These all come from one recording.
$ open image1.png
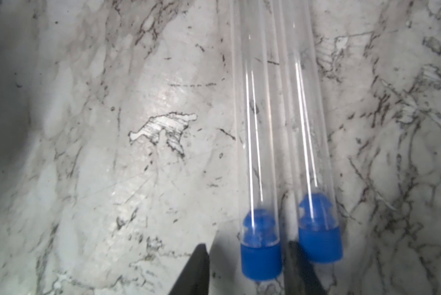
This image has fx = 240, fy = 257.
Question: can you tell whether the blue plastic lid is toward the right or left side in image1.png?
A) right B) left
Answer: A)

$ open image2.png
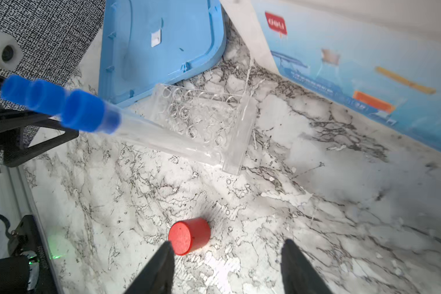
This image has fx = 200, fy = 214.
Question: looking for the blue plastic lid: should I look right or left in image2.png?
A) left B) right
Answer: A)

